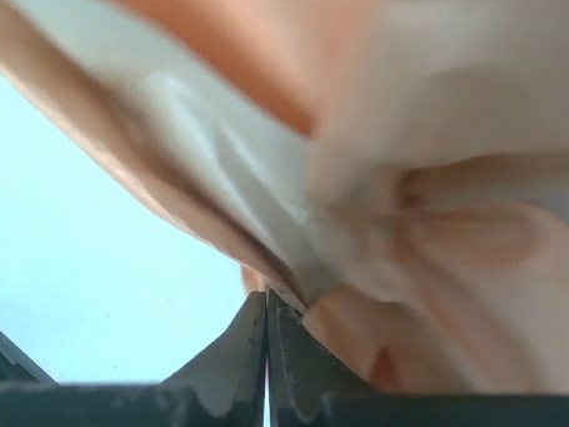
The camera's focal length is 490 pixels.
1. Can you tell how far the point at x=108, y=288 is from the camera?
0.254 meters
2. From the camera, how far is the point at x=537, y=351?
0.119 meters
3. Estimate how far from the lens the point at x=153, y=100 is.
0.133 meters
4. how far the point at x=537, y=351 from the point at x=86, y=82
0.139 meters
